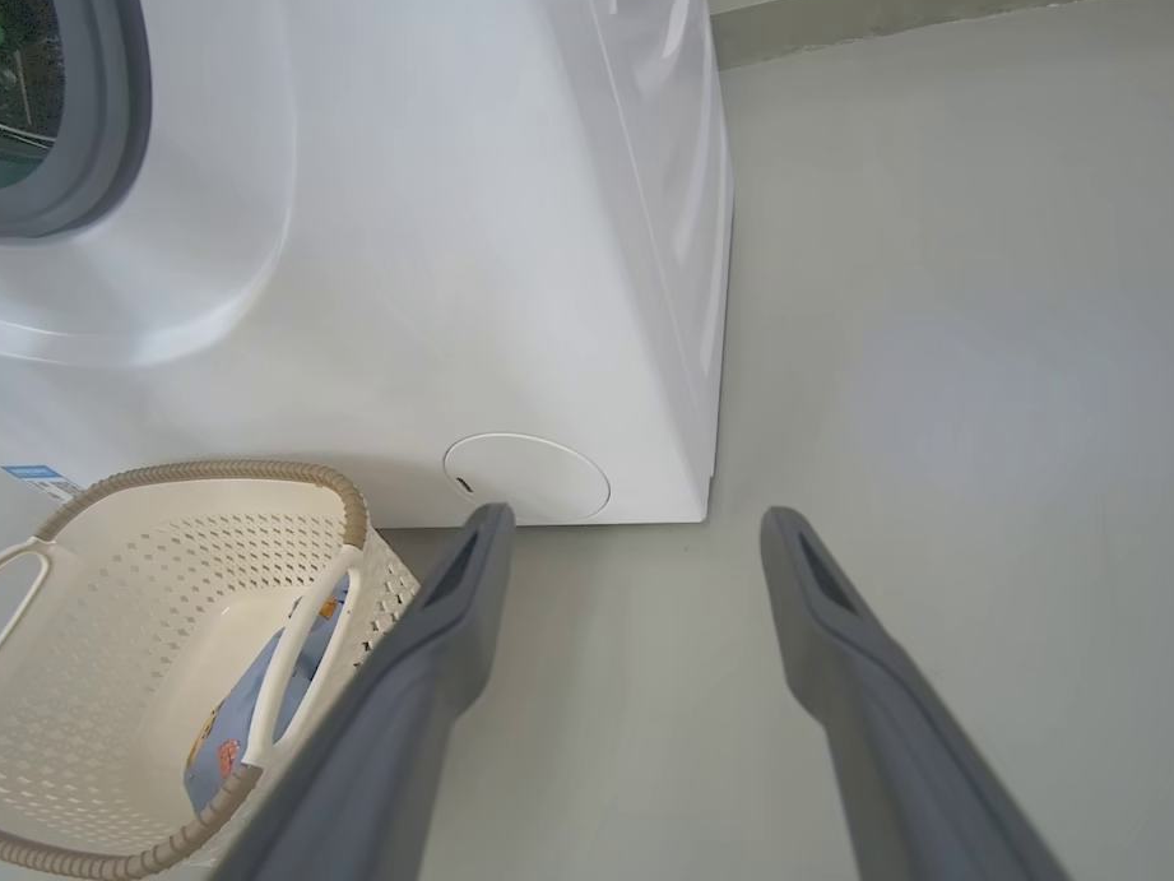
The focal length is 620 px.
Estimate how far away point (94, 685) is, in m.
0.440
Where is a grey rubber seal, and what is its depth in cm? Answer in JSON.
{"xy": [115, 128], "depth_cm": 25.3}
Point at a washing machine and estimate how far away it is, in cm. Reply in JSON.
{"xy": [440, 218], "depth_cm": 24.7}
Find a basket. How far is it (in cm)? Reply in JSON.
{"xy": [186, 469], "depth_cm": 41.5}
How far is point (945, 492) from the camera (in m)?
0.399
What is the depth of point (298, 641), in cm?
27.8
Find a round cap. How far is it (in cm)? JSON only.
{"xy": [525, 474], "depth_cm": 39.4}
